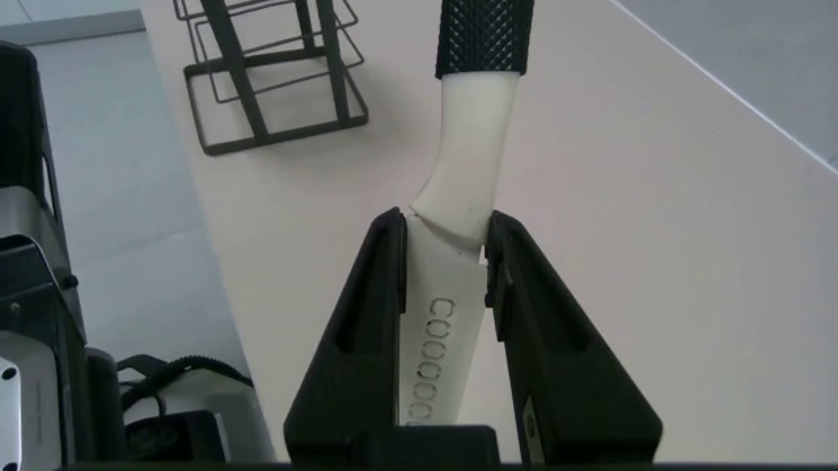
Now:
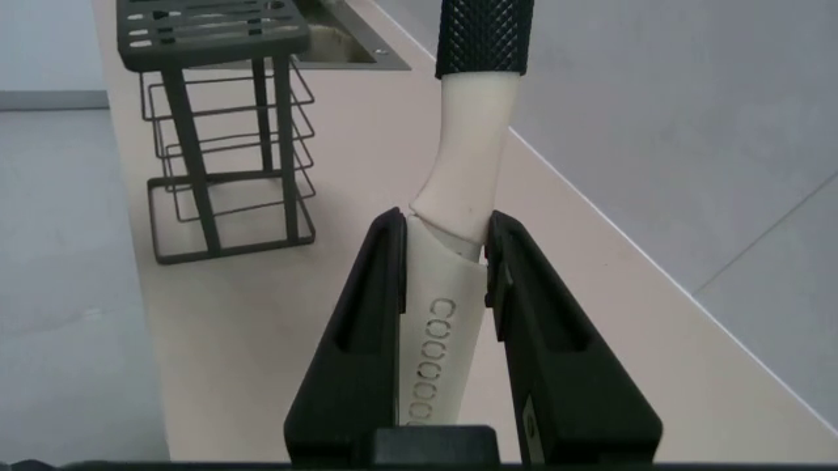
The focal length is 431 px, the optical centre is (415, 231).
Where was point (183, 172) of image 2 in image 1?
[218, 55]
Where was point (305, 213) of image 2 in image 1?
[355, 91]
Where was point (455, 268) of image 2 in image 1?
moved
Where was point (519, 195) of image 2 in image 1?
[602, 56]
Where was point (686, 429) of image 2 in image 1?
[822, 310]
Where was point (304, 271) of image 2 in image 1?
[360, 153]
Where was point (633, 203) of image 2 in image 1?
[747, 56]
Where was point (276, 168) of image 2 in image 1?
[319, 45]
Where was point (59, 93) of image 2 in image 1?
[101, 17]
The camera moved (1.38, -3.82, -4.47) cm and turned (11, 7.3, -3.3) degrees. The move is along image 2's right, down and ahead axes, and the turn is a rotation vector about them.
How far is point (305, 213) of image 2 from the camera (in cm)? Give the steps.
Match in image 1: (355, 91)
Lens distortion: small
With the camera's turn undone = (355, 91) rotated by (-11, -7.3, 3.3) degrees = (307, 171)
Shift in y = 171 - 213 = -42 px
Pixels from centre = 171 - 231 = -60 px
Depth = (focal length * move down - pixels from centre * move ahead) / shift = (431 * (-3.82) - (-60) * (-4.47)) / (-42) = (-1646.42 - 268.2) / (-42) = -1914.62 / (-42) = 45.6 cm
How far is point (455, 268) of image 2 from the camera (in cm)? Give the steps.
Match in image 1: it moved, so can't triangulate
Depth by eye ≈ 11.8 cm
